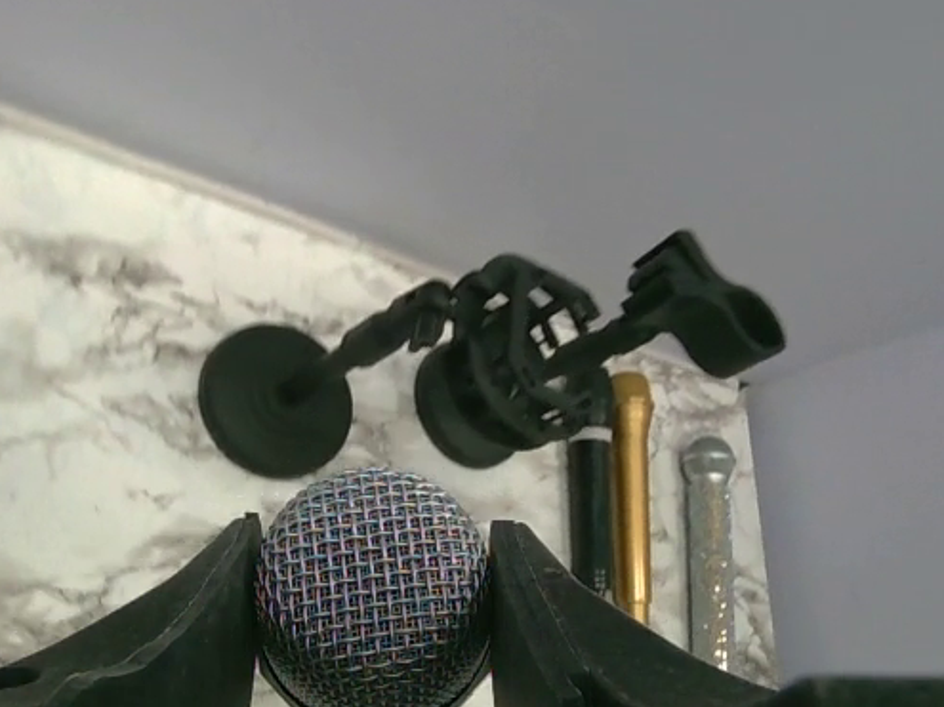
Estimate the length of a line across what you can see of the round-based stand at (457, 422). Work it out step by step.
True size ≈ 9.8 cm
Edge pixels: (423, 363), (484, 468)
Apparent size = √((484 − 423)² + (468 − 363)²) = 121 px
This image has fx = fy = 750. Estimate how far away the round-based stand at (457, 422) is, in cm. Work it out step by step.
Depth = focal length × true size ÷ apparent size = 750 × 9.8 ÷ 121 = 60.7 cm
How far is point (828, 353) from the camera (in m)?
0.824
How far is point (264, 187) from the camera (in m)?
0.543
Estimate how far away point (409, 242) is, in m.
0.611
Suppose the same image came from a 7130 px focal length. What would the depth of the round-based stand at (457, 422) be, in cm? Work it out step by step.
Depth = focal length × true size ÷ apparent size = 7130 × 9.8 ÷ 121 = 577.5 cm
